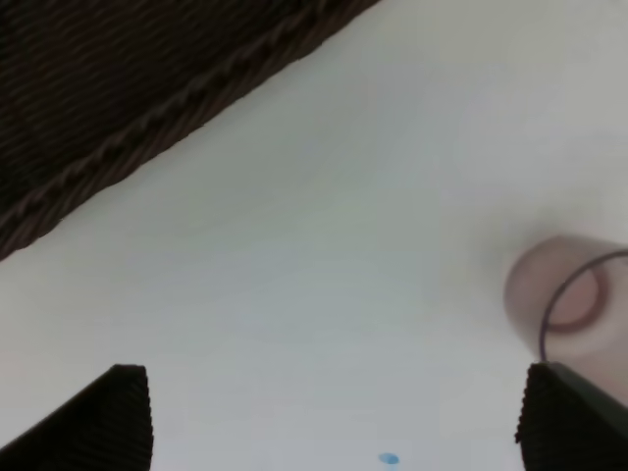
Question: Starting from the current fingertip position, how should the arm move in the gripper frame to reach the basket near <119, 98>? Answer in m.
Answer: 0.11 m to the left, 0.02 m up and 0.22 m forward, relative to the hand.

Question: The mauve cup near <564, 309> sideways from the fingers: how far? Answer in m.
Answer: About 0.13 m to the right, I think.

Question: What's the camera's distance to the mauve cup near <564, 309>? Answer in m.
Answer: Somewhere near 0.31 m.

